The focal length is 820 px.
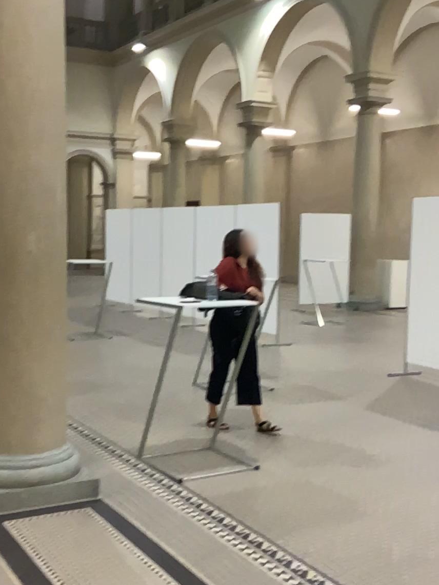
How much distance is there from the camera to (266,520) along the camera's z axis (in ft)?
14.4

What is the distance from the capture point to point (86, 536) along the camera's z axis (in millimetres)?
4062

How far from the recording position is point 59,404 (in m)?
4.68

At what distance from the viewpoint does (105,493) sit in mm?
4700

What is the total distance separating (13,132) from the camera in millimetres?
4429

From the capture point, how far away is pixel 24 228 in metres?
4.48
